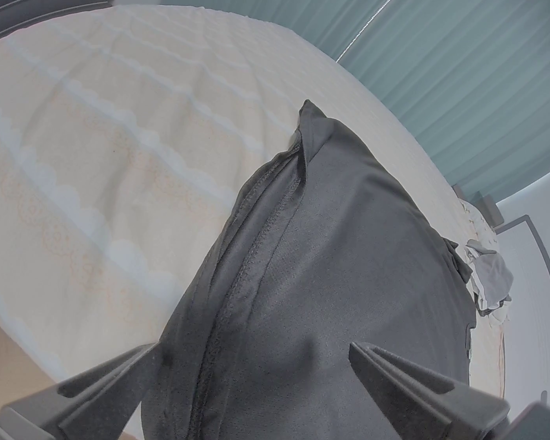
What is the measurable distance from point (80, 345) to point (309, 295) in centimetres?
14.4

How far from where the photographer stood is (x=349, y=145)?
0.984 feet

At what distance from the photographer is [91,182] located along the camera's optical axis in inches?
3.91

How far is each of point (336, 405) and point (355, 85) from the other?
109.2cm

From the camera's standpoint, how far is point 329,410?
10.5 cm

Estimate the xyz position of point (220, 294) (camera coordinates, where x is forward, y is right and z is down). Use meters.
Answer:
(0.107, -0.031, 0.042)

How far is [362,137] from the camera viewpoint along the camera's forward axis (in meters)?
0.408

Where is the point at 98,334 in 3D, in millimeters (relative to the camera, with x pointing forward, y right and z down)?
(70, -89, 56)

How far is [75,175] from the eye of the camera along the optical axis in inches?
3.74

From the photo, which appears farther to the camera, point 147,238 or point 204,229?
point 204,229

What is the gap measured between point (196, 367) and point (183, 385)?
1.2 centimetres

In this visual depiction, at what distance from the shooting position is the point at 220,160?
16.6 centimetres

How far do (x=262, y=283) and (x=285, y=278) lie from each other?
0.062ft

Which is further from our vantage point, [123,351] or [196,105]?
[196,105]

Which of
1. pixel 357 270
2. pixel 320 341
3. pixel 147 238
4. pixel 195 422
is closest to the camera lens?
pixel 195 422

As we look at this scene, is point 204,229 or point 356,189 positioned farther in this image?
point 356,189

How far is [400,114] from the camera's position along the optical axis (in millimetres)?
1312

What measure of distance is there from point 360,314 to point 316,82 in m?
0.525

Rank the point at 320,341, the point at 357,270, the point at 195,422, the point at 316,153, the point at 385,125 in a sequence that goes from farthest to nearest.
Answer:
1. the point at 385,125
2. the point at 316,153
3. the point at 357,270
4. the point at 320,341
5. the point at 195,422

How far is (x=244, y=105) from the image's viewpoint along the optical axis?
22.8 cm

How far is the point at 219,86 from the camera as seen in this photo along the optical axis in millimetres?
225

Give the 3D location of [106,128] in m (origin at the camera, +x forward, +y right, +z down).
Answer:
(0.121, -0.126, -0.075)

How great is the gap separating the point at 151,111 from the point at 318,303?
0.210 meters
